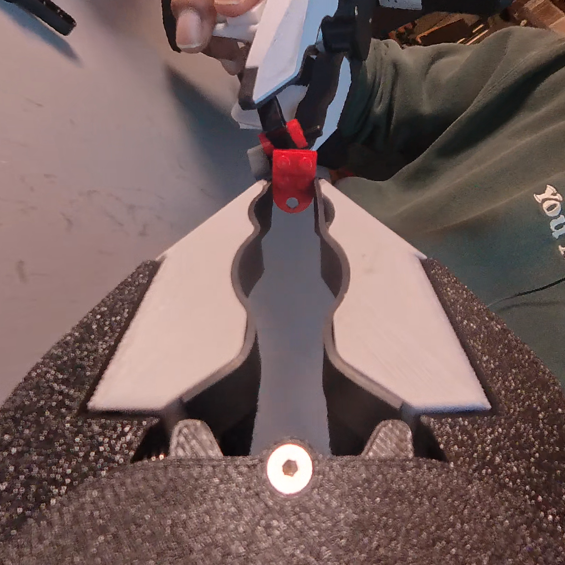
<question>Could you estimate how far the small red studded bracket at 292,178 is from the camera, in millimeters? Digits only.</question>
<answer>140</answer>
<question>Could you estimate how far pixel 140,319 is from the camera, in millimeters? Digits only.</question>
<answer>83</answer>
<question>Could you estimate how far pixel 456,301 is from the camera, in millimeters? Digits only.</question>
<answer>85</answer>
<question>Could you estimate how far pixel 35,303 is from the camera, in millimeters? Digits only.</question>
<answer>139</answer>
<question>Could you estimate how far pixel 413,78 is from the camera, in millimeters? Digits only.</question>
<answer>377</answer>
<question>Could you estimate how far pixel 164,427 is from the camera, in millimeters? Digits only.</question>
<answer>67</answer>
